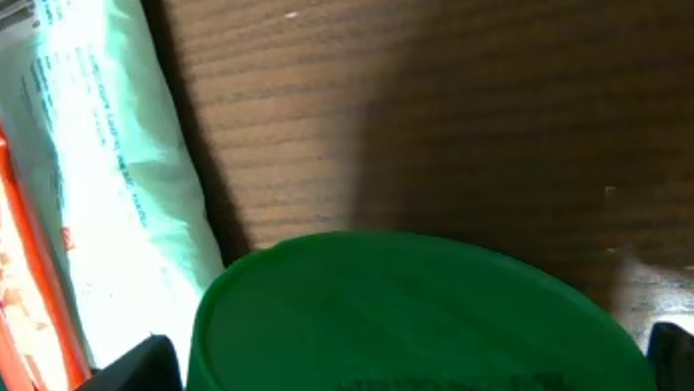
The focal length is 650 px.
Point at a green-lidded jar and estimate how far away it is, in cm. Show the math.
Position in the image: (418, 383)
Opposite edges: (189, 373), (650, 373)
Span in the image = 650 - 189 = 461 px
True span ≈ 5.9 cm
Depth = focal length * true span / span in the image = 650 * 5.9 / 461 = 8.3 cm
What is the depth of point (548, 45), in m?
0.11
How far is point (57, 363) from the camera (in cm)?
14.1
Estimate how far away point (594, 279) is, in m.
0.12
